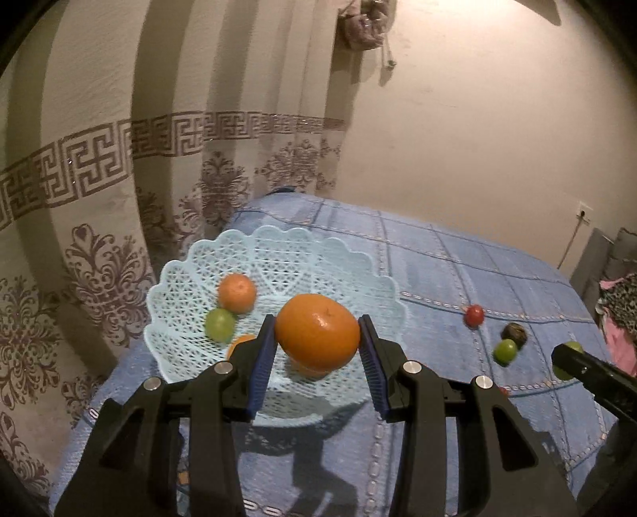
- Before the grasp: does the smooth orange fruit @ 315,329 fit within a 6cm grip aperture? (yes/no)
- Yes.
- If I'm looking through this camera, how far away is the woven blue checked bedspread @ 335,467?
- 12.6cm.
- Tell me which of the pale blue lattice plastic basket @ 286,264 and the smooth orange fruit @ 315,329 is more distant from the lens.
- The pale blue lattice plastic basket.
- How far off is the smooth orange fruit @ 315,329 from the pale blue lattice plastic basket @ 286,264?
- 18.0cm.
